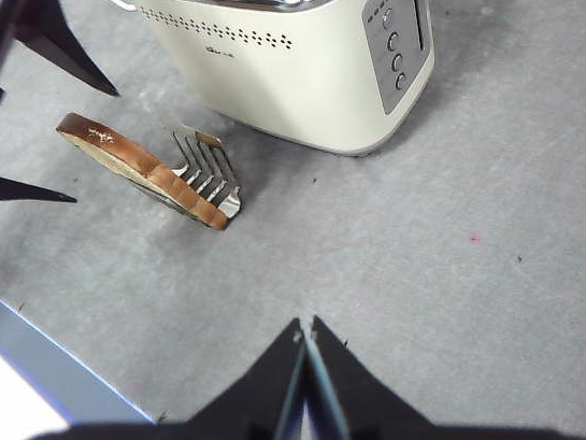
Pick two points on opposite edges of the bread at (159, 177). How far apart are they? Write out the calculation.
Physical size ≈ 15.9 cm
Edges: (62, 121), (226, 216)
Size in the image = √((226 - 62)² + (216 - 121)²) = 190 px
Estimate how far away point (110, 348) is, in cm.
44.2
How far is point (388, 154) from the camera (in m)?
0.454
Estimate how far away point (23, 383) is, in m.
0.462
